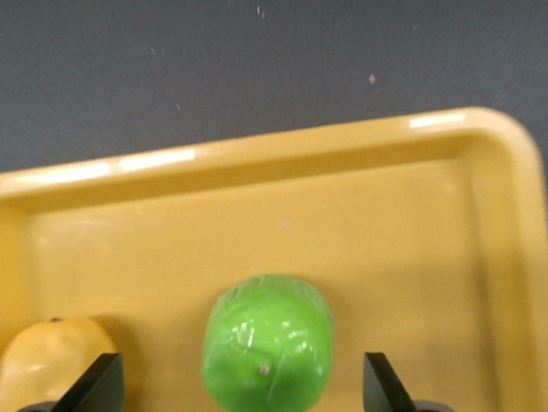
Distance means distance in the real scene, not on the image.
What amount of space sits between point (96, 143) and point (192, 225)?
0.076 m

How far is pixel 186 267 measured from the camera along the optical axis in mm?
242

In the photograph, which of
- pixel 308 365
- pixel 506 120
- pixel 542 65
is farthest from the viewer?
pixel 542 65

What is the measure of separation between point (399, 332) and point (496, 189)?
0.322 ft

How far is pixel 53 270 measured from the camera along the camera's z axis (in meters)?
0.243

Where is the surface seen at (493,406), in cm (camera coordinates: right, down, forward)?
(12.8, 11.7, 23.6)

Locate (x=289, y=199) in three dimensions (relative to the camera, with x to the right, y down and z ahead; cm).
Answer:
(0.9, -0.3, 24.2)

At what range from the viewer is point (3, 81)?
0.247 metres

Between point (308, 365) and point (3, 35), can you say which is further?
point (3, 35)

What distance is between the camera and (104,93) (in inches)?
9.69

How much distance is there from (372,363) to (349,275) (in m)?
0.104

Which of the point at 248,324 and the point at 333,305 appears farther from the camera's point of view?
the point at 333,305

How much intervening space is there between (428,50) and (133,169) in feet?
0.597

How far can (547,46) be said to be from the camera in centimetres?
24.3

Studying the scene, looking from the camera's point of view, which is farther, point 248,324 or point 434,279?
point 434,279

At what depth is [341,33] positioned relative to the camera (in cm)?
24.4

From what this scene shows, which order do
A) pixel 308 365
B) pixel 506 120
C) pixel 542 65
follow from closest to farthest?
pixel 308 365
pixel 506 120
pixel 542 65

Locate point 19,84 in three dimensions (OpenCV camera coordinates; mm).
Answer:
(-156, -74, 247)

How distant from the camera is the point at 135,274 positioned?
0.242 meters

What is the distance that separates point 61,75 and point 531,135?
0.281 meters

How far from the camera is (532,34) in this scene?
243 millimetres

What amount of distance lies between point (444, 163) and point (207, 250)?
14.7 centimetres

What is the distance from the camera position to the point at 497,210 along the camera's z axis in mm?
233
